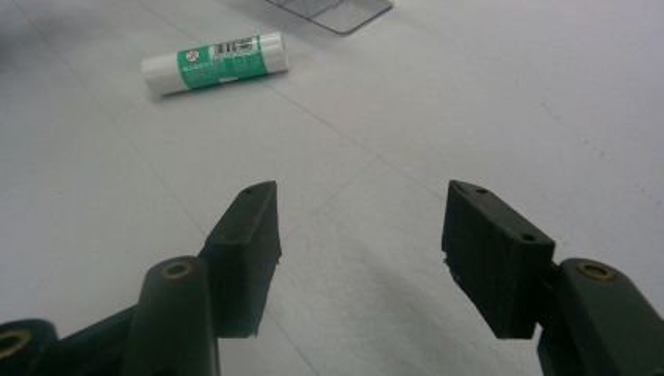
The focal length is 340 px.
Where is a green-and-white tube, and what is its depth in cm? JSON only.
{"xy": [209, 66], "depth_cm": 22.4}
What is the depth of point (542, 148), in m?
0.17
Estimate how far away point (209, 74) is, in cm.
22.7
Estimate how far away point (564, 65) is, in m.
0.21
